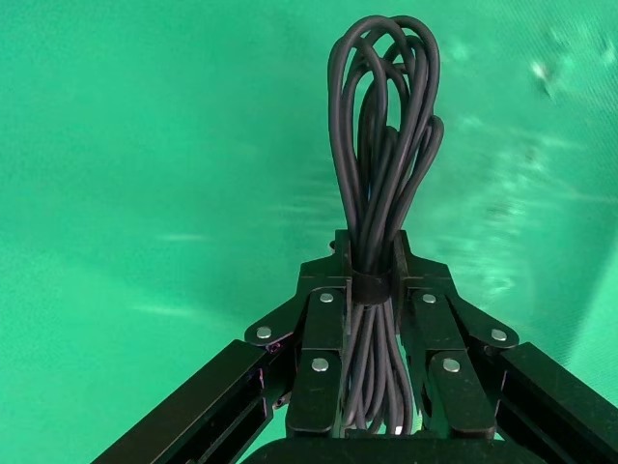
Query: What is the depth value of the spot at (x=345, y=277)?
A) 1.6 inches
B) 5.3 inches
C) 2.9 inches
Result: B
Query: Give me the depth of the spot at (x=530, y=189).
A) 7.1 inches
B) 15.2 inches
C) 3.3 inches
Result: A
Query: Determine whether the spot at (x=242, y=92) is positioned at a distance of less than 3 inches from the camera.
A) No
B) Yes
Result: A
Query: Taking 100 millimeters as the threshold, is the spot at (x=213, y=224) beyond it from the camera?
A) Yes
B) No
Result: A
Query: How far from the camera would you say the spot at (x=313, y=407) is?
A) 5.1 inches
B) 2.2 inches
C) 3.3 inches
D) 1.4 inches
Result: C
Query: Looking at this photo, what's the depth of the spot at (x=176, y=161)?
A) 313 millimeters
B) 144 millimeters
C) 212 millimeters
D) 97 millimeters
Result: C
